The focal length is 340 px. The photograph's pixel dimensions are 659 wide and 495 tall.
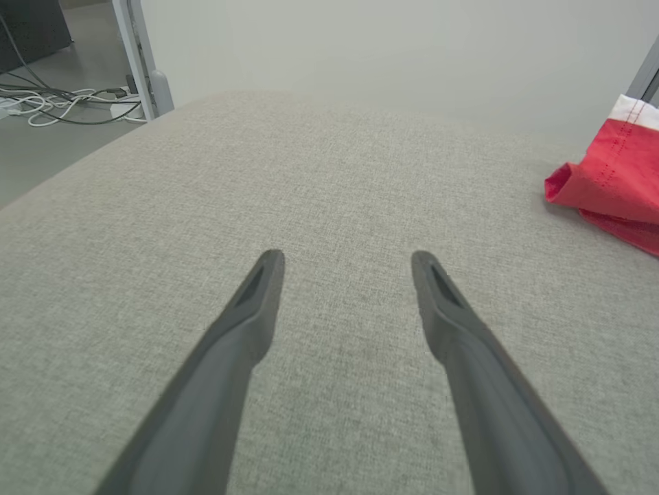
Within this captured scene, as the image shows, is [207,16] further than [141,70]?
No

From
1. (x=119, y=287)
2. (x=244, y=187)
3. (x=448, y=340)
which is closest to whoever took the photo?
(x=448, y=340)

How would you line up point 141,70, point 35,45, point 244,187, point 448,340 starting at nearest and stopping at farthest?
1. point 448,340
2. point 244,187
3. point 141,70
4. point 35,45

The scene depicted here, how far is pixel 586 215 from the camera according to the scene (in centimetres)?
21.6

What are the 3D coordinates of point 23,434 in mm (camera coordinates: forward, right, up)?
(139, -121, -74)

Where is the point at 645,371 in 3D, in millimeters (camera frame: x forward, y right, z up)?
(143, 148, -59)

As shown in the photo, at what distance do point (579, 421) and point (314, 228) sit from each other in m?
0.16

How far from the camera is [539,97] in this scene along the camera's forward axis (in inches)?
22.32

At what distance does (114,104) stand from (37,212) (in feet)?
3.81

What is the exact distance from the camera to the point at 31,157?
99.2 cm

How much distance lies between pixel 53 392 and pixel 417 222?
0.662 ft

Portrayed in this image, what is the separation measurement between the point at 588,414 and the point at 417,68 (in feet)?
2.05

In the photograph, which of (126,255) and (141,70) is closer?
(126,255)

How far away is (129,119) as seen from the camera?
1.13 m

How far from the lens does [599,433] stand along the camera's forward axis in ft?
0.42

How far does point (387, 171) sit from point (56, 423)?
23.5 centimetres

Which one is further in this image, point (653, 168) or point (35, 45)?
point (35, 45)

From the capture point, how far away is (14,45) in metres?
1.25

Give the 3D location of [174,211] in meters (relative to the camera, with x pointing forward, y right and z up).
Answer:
(0.228, -0.100, 0.024)

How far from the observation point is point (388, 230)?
210 millimetres

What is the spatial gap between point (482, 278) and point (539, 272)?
36 millimetres

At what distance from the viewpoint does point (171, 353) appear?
0.523ft

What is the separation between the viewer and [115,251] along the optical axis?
0.670 feet
